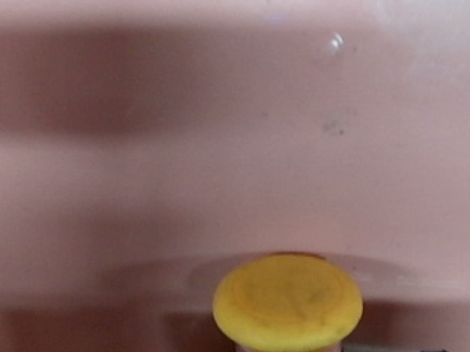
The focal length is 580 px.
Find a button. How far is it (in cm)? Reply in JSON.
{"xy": [289, 314], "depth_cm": 14.1}
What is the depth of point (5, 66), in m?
0.15
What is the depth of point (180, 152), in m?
0.16
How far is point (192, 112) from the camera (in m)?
0.15
